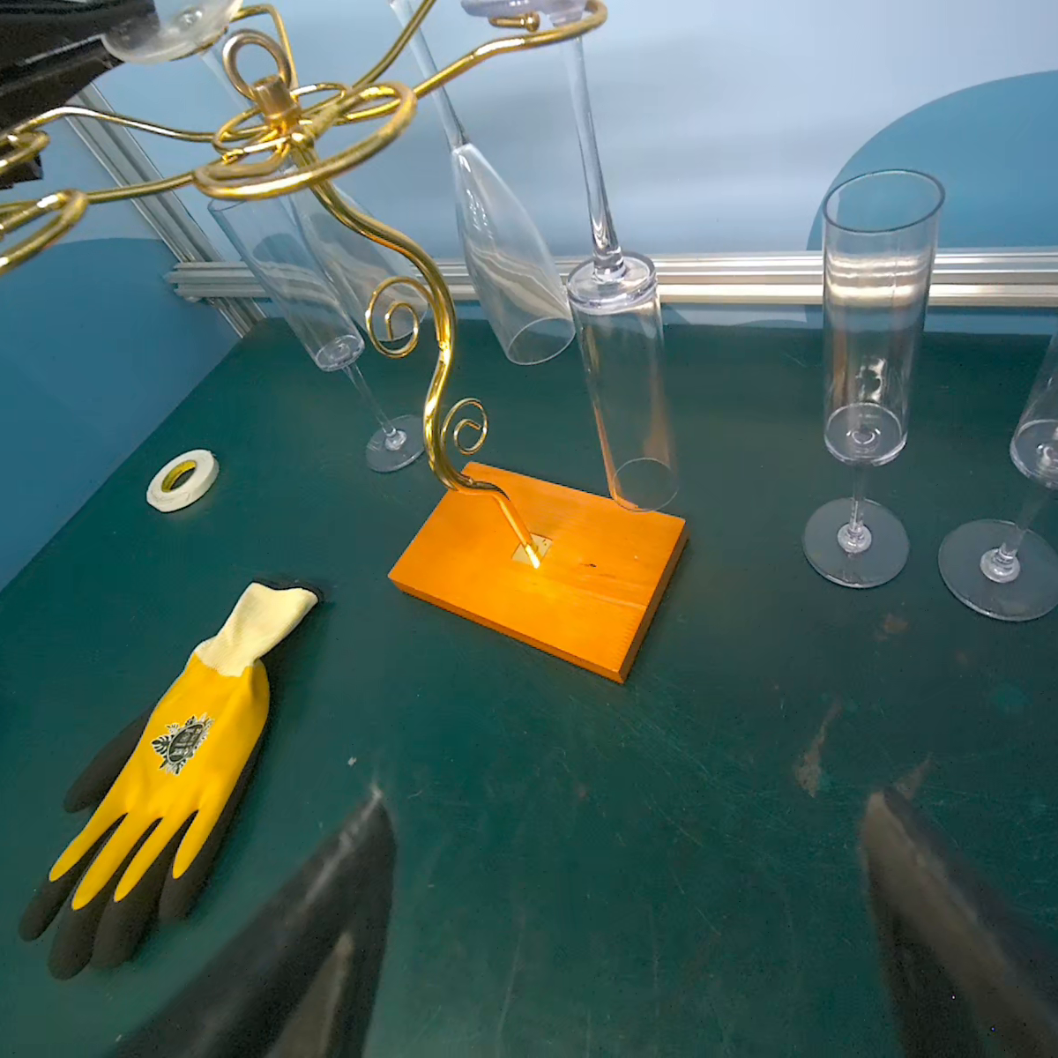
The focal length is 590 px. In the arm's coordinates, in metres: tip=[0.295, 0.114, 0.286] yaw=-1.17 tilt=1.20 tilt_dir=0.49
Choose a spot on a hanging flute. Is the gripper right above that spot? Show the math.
Hanging flute: pixel (621, 383)
Where the gripper would land: (731, 990)
Error right in the image ~ -0.018 m
Error up in the image ~ 0.225 m
Image right, in the arm's axes = (cos(yaw), sin(yaw)) = (cos(-1.17), sin(-1.17)) = (0.390, -0.921)
Image up, in the arm's axes = (-sin(yaw), cos(yaw)) = (0.921, 0.390)
Move = error right * image right + error up * image up = -0.018 * (0.390, -0.921) + 0.225 * (0.921, 0.390) = (0.200, 0.104) m
Goal = tip + move = (0.295, 0.114) + (0.200, 0.104) = (0.495, 0.218) m
Distance to move = sqrt(0.200**2 + 0.104**2) = 0.225 m
Lined up (within 0.02 m)? 0.225 >= 0.02, so no
